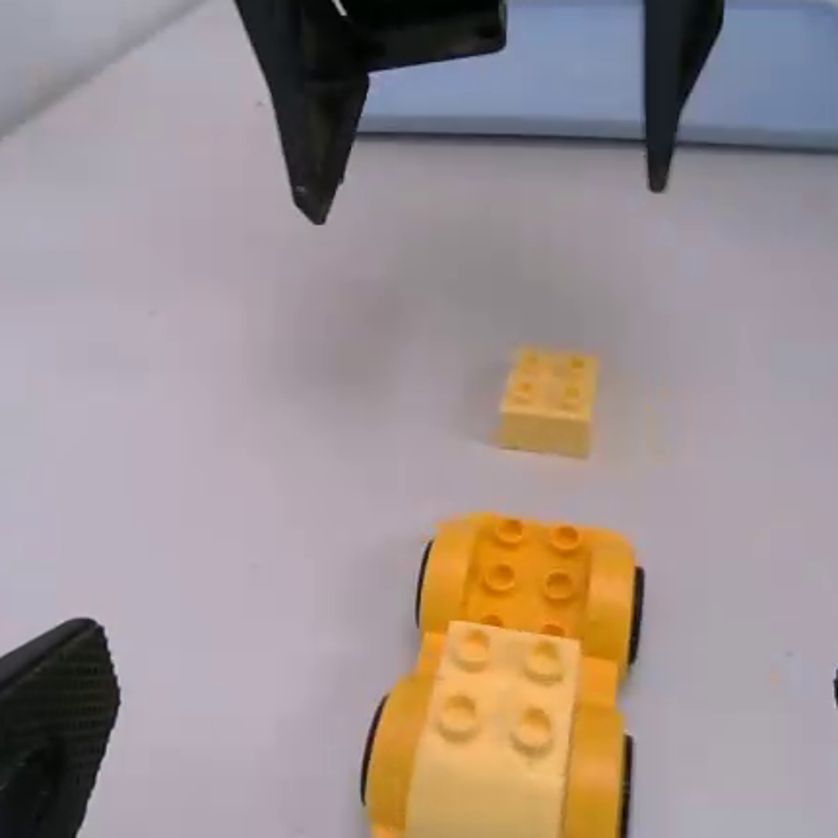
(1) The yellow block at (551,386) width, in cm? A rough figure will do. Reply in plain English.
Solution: The physical width of the yellow block at (551,386) comes out to 3 centimeters.
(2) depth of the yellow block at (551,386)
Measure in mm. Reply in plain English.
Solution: The camera sees the yellow block at (551,386) at a depth of 274 millimeters.
